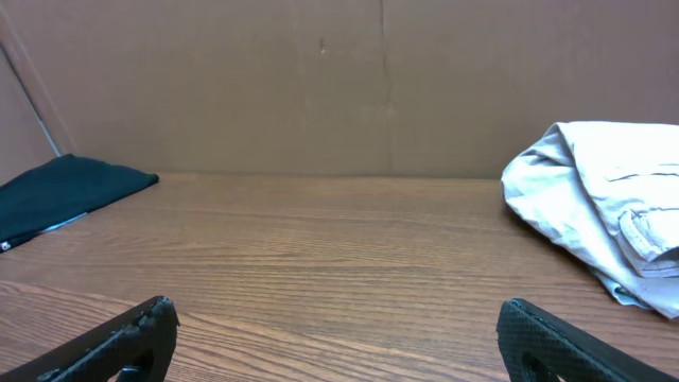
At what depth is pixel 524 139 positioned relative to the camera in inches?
21.80

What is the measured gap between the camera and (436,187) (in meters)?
0.587

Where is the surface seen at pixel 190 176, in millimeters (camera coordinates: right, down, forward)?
(-325, -28, 764)

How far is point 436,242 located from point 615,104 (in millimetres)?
340

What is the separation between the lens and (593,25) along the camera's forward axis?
456mm

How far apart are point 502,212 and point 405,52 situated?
28.3cm

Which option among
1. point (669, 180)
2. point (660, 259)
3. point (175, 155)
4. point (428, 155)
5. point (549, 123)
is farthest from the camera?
point (175, 155)

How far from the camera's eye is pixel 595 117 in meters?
0.509

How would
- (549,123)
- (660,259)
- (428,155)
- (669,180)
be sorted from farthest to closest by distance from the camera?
(428,155), (549,123), (669,180), (660,259)

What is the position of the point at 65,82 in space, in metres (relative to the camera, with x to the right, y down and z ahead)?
(-0.611, -0.242, 0.767)

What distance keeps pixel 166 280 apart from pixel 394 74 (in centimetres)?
44.9

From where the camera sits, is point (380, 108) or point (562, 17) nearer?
point (562, 17)

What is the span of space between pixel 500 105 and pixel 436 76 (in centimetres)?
10.9

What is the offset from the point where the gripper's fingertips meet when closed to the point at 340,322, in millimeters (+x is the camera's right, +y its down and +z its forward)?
(4, 97, 247)

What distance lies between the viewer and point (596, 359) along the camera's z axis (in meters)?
0.061

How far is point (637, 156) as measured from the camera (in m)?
0.364

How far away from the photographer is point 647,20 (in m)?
0.440

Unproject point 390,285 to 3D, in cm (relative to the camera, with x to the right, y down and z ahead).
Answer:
(6.0, 10.7, 38.0)

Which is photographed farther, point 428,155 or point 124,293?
point 428,155

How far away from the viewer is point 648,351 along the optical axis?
27.8cm

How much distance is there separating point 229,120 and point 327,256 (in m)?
0.388

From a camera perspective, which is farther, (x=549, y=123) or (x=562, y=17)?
(x=549, y=123)

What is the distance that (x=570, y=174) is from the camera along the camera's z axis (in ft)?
1.371

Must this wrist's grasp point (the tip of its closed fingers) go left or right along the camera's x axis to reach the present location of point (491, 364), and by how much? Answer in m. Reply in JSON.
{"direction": "right", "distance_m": 0.129}

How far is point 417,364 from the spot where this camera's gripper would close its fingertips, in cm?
23.5

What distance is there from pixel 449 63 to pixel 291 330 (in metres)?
0.440

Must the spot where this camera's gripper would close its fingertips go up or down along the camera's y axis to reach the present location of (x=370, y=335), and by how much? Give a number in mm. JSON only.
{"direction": "down", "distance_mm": 102}
